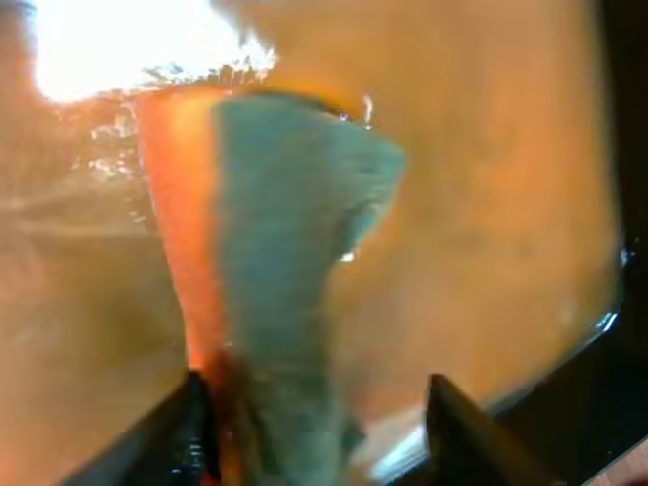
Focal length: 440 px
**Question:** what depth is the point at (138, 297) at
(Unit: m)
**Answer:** 0.108 metres

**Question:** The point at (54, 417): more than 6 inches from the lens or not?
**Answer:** No

